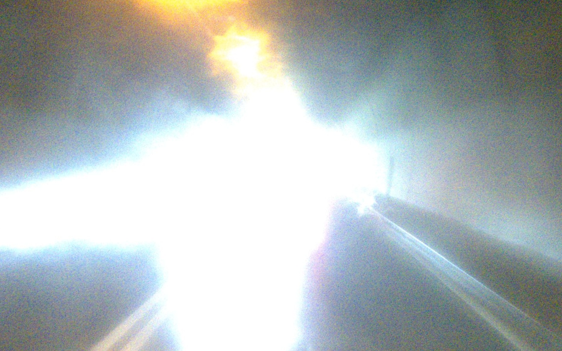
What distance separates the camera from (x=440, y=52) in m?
15.7

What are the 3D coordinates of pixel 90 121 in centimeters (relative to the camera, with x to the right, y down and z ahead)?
(-595, -160, 2025)

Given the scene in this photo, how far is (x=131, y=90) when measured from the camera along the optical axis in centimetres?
2349

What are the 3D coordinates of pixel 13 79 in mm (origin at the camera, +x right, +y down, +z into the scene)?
(-6187, -2131, 15164)

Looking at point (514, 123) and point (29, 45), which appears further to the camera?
point (29, 45)

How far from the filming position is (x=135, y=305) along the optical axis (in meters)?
6.74

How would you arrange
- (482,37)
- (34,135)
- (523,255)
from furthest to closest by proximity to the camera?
(34,135) → (482,37) → (523,255)

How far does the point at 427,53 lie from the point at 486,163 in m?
4.51

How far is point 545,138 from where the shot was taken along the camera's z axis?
956 centimetres

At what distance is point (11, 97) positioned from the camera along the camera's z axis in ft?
48.8

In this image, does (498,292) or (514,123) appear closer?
(498,292)

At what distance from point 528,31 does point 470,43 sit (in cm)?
309

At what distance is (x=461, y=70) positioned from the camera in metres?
14.0

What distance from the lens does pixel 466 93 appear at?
1425 centimetres

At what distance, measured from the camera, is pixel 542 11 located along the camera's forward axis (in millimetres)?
9160

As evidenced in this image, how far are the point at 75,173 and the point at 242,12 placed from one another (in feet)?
22.9

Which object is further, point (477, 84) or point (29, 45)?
point (29, 45)

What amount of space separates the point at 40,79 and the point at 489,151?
36.2ft

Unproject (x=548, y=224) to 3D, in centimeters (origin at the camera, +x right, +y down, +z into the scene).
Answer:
(389, 68, 903)

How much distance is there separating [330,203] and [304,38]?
10.8 metres

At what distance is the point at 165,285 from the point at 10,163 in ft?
29.7

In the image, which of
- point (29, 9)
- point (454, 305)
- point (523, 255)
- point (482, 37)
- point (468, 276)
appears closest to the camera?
point (454, 305)

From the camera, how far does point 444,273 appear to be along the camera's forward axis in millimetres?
8708
